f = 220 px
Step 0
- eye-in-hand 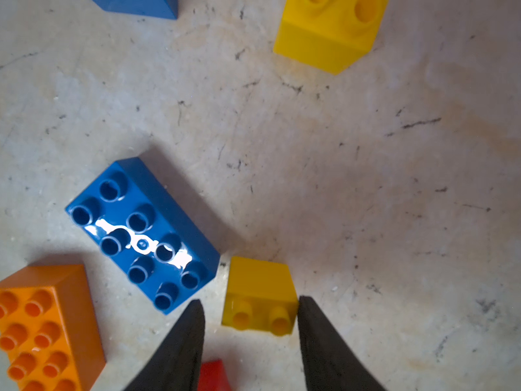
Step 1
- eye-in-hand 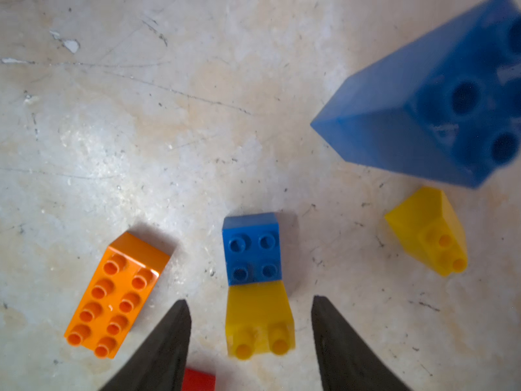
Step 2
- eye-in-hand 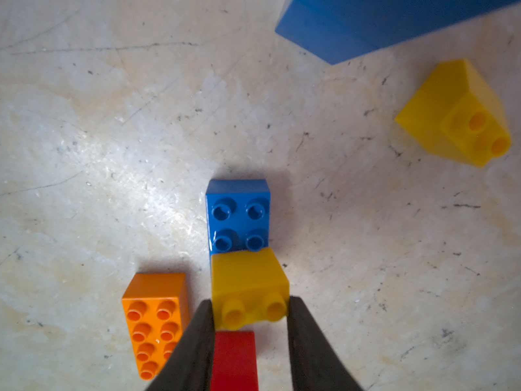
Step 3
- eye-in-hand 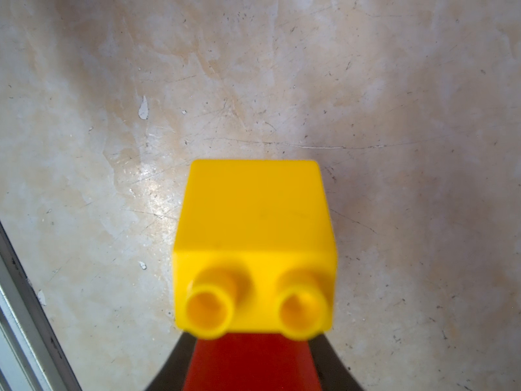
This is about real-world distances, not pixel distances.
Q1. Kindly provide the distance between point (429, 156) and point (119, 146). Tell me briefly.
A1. Approximately 0.259 m.

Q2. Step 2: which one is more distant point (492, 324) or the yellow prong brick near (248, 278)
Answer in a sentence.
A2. I think point (492, 324).

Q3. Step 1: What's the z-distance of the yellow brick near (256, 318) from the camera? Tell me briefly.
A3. Depth: 0.103 m.

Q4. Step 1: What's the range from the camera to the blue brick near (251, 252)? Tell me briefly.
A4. About 0.123 m from the camera.

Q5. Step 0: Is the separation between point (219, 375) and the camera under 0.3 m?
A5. Yes

